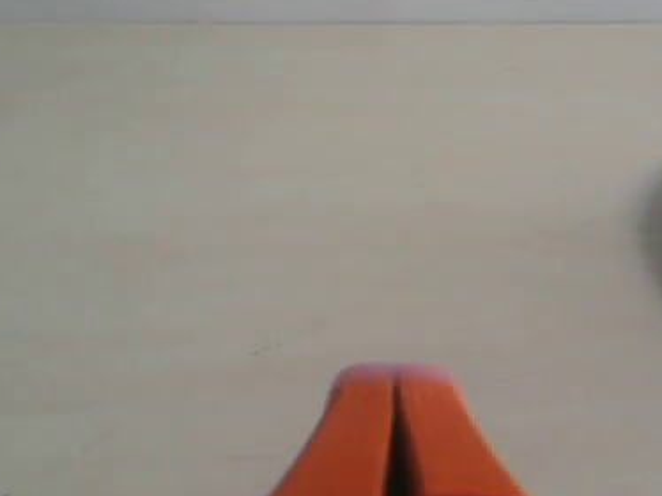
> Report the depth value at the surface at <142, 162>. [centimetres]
Estimated at 49.7 centimetres.
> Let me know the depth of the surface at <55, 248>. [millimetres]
Its depth is about 435 millimetres.
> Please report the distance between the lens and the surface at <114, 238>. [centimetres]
Roughly 44.1 centimetres.
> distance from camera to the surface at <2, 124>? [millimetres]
I'd estimate 531 millimetres.
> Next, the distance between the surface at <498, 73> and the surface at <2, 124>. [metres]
I'd say 0.318 metres.
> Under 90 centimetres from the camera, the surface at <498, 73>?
yes
